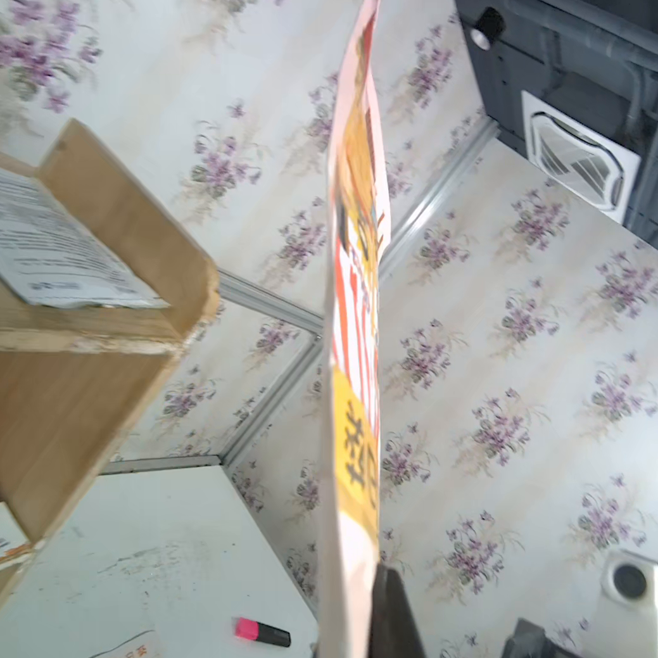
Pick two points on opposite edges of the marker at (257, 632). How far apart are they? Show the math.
Actual span ≈ 10.0 cm
Edge pixels: (235, 625), (290, 642)
Span in the image = √((290 - 235)² + (642 - 625)²) = 58 px
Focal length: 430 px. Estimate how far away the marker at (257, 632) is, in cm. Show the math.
Distance = focal length × actual span / span in the image = 430 × 10.0 / 58 = 74.1 cm
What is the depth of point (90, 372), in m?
0.336
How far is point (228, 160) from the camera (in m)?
0.598
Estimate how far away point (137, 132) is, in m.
0.499
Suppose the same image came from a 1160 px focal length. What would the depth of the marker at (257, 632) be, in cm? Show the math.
Distance = focal length × actual span / span in the image = 1160 × 10.0 / 58 = 200.0 cm
